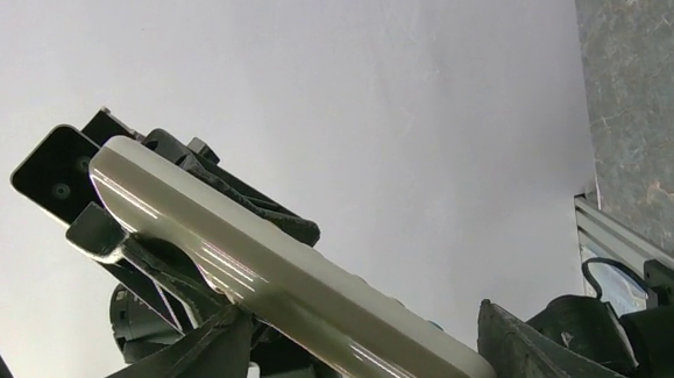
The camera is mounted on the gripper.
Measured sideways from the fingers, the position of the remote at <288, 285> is 2 cm to the left.
